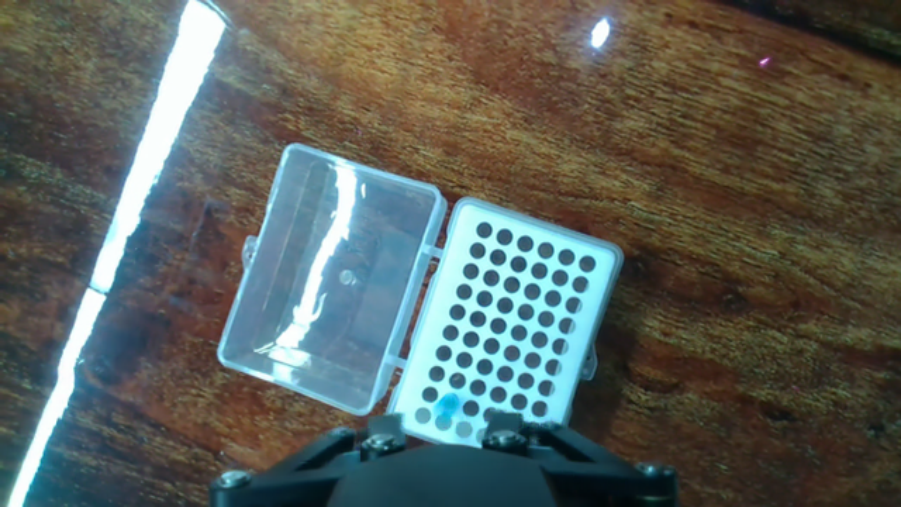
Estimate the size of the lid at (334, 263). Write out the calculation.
True span ≈ 12.7 cm
Edge pixels: (294, 388), (366, 167)
Span in pixels = √((366 - 294)² + (388 - 167)²) = 232 px
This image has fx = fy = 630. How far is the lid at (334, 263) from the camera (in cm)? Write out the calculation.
Depth = focal length × true span / span in pixels = 630 × 12.7 / 232 = 34.5 cm
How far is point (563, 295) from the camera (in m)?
0.307
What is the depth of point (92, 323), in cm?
36.8
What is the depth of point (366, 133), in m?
0.365
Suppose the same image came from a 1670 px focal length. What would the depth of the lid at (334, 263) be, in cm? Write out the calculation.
Depth = focal length × true span / span in pixels = 1670 × 12.7 / 232 = 91.4 cm
